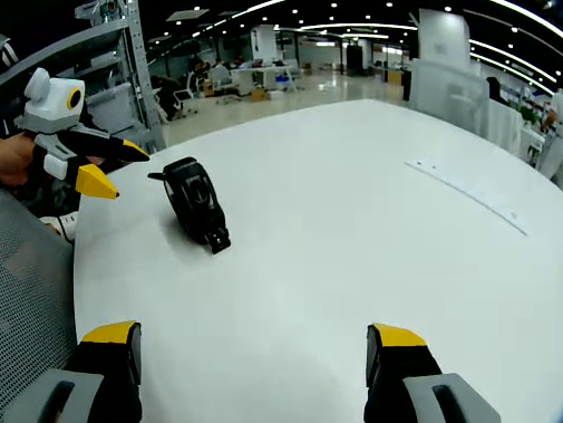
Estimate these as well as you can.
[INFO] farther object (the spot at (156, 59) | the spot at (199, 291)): The spot at (156, 59)
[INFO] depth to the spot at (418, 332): 159 millimeters
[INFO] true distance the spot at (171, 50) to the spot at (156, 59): 432 millimeters
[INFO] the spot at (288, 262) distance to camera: 236 millimeters
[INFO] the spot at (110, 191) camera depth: 170 millimeters
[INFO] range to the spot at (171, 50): 4420 millimeters
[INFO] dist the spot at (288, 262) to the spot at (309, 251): 26 millimeters
